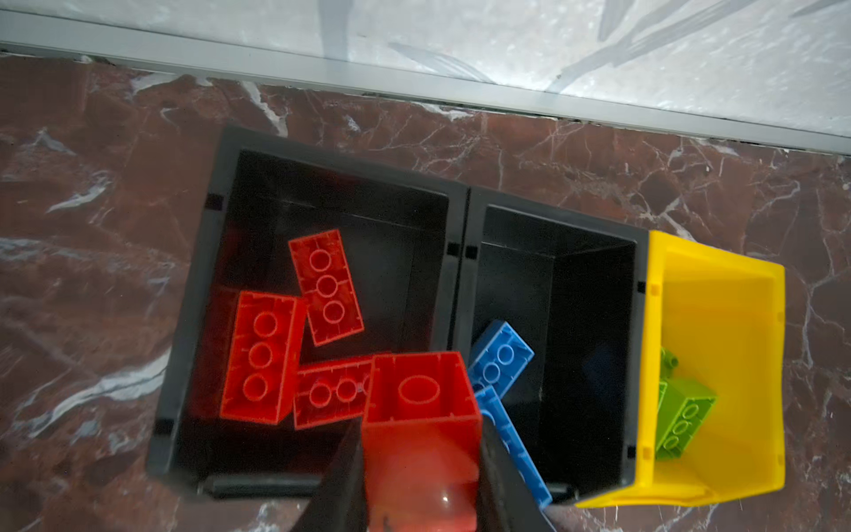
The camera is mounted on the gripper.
Test: the small red plastic brick at (317, 252) width greater than 0.02 meters? True or false? Answer: True.
Which one's nearer, the small red plastic brick at (317, 252) or the green lego at (687, 405)? Use a full sentence. Answer: In the depth comparison of the small red plastic brick at (317, 252) and the green lego at (687, 405), the closer one is the small red plastic brick.
Before I go further, how long is the small red plastic brick at (317, 252)? Use a full sentence. Answer: At its longest, the small red plastic brick at (317, 252) measures roughly 0.064 meters.
